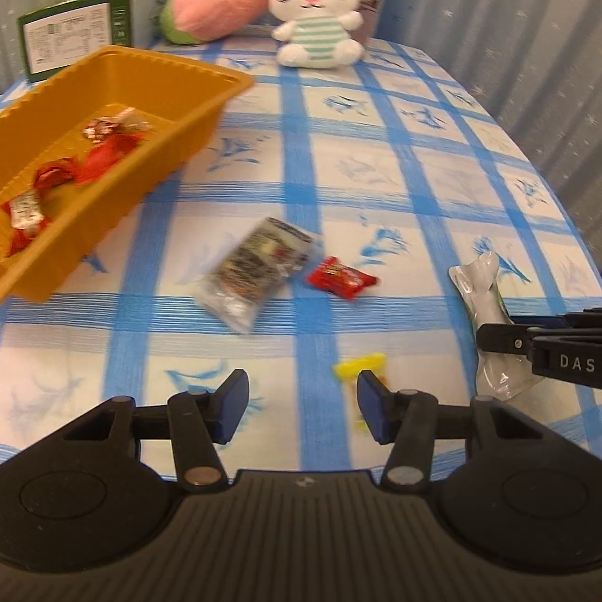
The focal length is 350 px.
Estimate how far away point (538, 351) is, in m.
0.142
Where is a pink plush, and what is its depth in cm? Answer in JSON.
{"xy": [209, 19], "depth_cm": 37.6}
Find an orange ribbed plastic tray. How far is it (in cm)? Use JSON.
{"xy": [178, 95], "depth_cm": 28.4}
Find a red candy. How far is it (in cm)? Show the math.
Position in the image: (332, 277)
Opposite edges: (335, 294), (349, 267)
Size in the image = √((349 - 335)² + (294 - 267)²) = 30 px
Real size ≈ 1.9 cm
Depth = focal length × real size / size in the image = 350 × 1.9 / 30 = 22.2 cm
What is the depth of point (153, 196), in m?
0.256
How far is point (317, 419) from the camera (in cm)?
18.9
